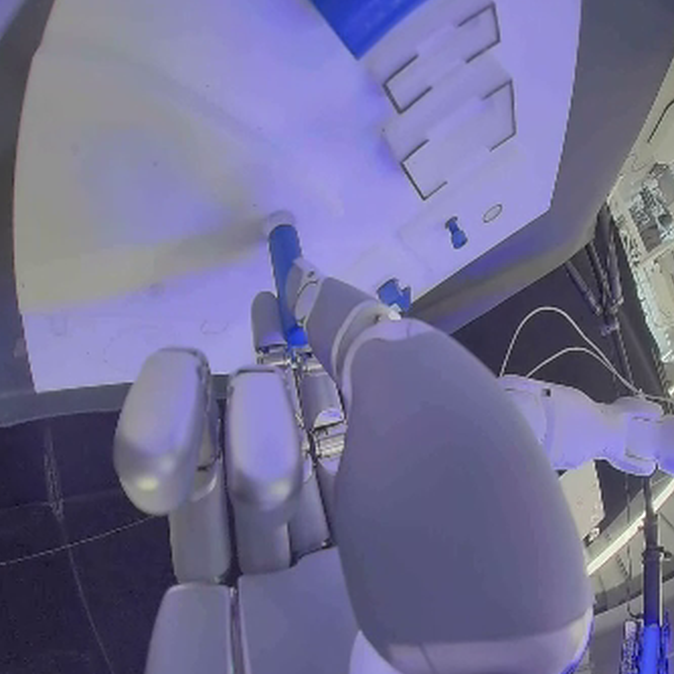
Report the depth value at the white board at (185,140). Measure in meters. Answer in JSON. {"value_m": 0.094}
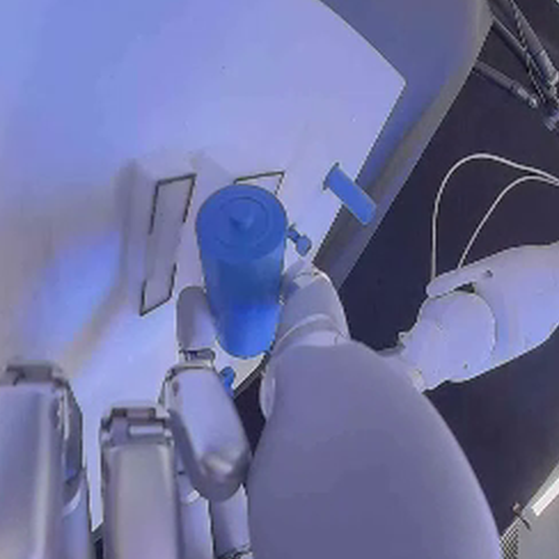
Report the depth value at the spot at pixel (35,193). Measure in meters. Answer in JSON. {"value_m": 0.072}
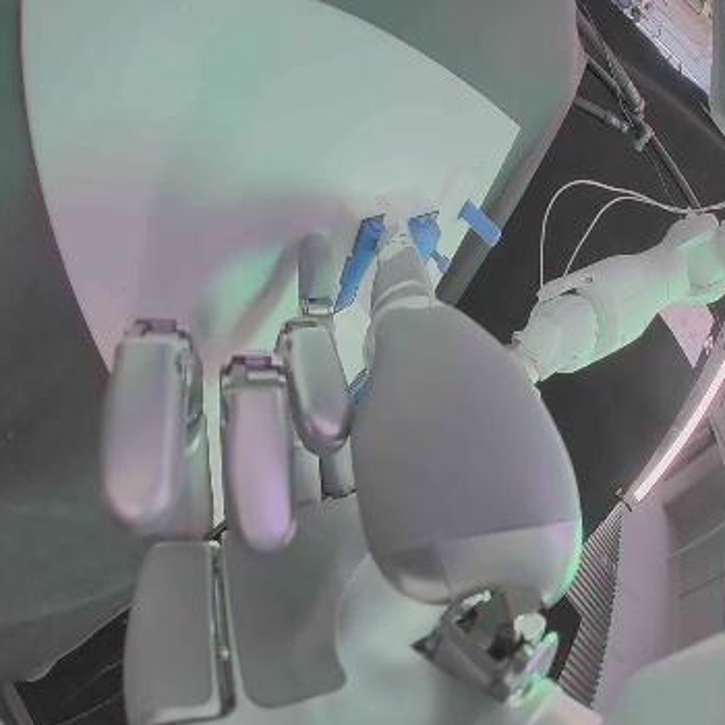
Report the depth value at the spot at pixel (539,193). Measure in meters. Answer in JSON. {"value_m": 0.584}
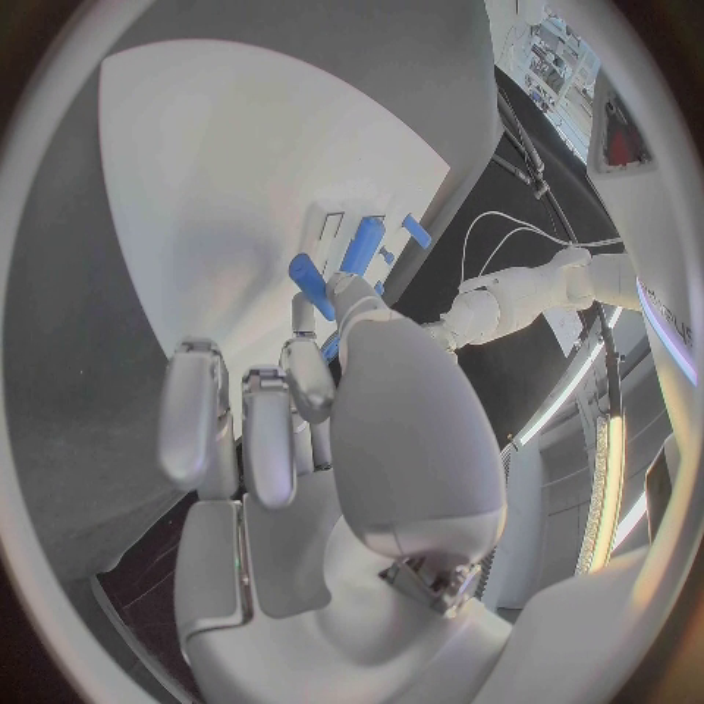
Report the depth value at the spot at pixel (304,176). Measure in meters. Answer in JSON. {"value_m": 0.096}
